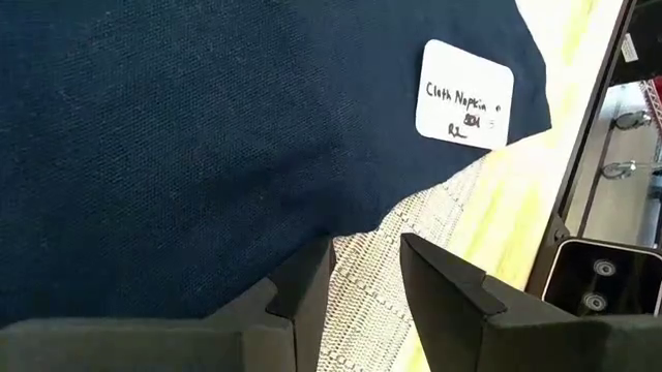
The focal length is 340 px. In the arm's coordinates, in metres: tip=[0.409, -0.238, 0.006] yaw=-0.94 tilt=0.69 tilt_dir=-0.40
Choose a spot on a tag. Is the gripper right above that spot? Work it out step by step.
Tag: pixel (464, 93)
Where the gripper would land: (351, 244)
Gap right in the image ≈ 0.056 m
Gap up in the image ≈ 0.060 m
Image right, in the arm's axes = (cos(yaw), sin(yaw)) = (cos(-0.94), sin(-0.94)) = (0.590, -0.808)
Image up, in the arm's axes = (-sin(yaw), cos(yaw)) = (0.808, 0.590)
Move = gap right * image right + gap up * image up = 0.056 * (0.590, -0.808) + 0.060 * (0.808, 0.590) = (0.082, -0.010) m
Target = tip + move = (0.409, -0.238) + (0.082, -0.010) = (0.491, -0.248) m
Distance to move = sqrt(0.082^2 + (-0.010)^2) = 0.083 m
Lined up (within 0.02 m)? 0.083 >= 0.02, so no
